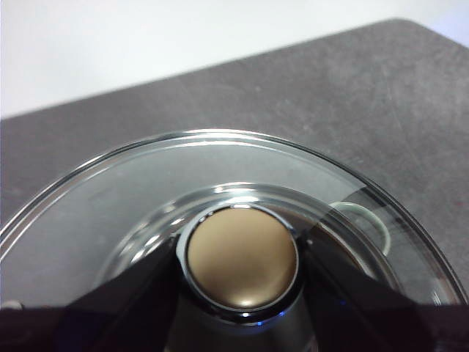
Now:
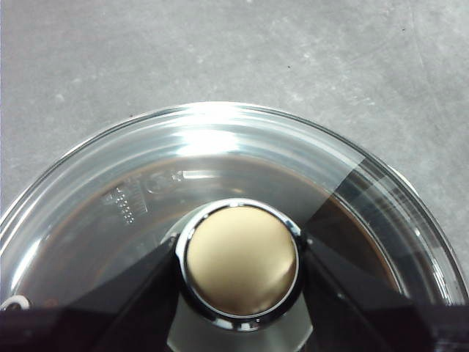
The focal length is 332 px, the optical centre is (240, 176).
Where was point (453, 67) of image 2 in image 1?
[427, 128]
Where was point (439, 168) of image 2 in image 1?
[420, 209]
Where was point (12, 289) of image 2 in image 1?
hidden
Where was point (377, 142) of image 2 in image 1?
hidden
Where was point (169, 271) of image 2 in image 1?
on the gripper
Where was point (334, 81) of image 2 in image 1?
[329, 146]
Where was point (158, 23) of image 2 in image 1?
[189, 110]
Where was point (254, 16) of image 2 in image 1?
[262, 100]
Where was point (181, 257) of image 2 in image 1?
moved
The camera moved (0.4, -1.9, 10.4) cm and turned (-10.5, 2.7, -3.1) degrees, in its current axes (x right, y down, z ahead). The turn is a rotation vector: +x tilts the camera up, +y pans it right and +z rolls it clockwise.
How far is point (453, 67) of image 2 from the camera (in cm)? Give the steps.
Same point in image 1: (427, 128)
Lens distortion: small
With the camera's turn undone = (427, 128) rotated by (10.5, -2.7, 3.1) degrees = (418, 76)
Shift in x = 418 - 453 = -35 px
Pixels from centre = 418 - 240 = 178 px
Depth = (focal length * move right - pixels from centre * move ahead) / shift = (332 * 0.4 - 178 * 10.4) / (-35) = (132.8 - 1851.2) / (-35) = -1718.4 / (-35) = 49.1 cm
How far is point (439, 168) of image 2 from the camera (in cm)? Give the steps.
Same point in image 1: (420, 209)
Lens distortion: small
With the camera's turn undone = (420, 209) rotated by (10.5, -2.7, 3.1) degrees = (399, 157)
Shift in x = 399 - 439 = -40 px
Pixels from centre = 399 - 240 = 159 px
Depth = (focal length * move right - pixels from centre * move ahead) / shift = (332 * 0.4 - 159 * 10.4) / (-40) = (132.8 - 1653.6) / (-40) = -1520.8 / (-40) = 38.0 cm
